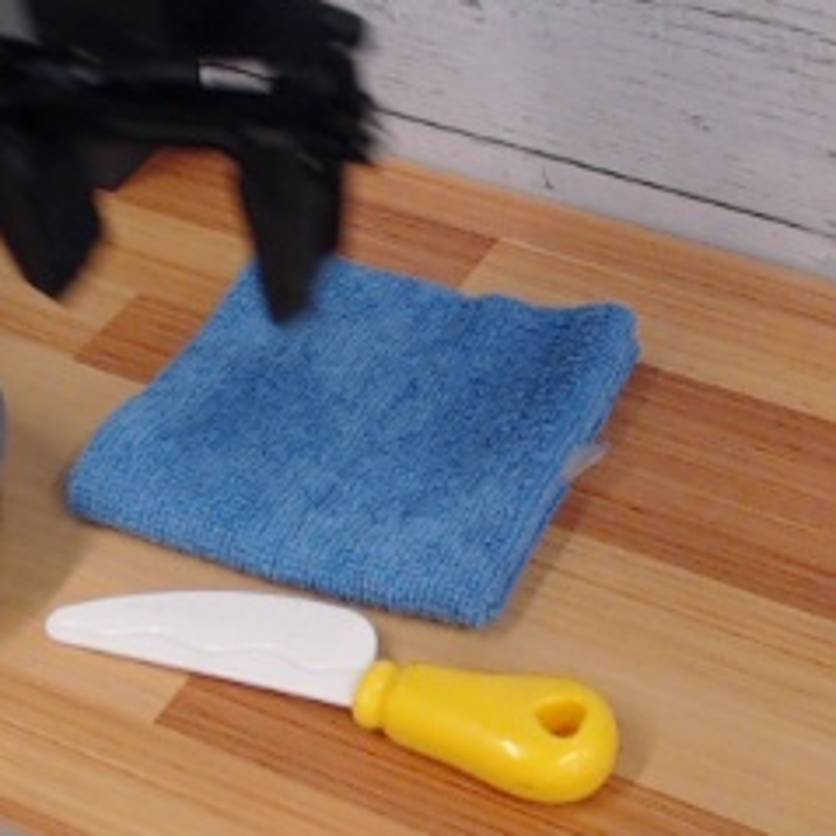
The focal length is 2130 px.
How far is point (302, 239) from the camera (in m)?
0.432
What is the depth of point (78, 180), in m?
0.469
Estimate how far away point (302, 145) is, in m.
0.417
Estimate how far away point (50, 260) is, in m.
0.462
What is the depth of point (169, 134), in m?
0.433
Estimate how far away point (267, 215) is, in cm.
42.9
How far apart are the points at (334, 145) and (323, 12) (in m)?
0.026
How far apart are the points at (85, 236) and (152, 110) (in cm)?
5.5
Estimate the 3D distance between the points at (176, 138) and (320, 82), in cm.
3.4
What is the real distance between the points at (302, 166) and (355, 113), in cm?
1.5
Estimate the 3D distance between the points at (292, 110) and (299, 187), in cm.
1.5
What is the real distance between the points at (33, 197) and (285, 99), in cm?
6.8
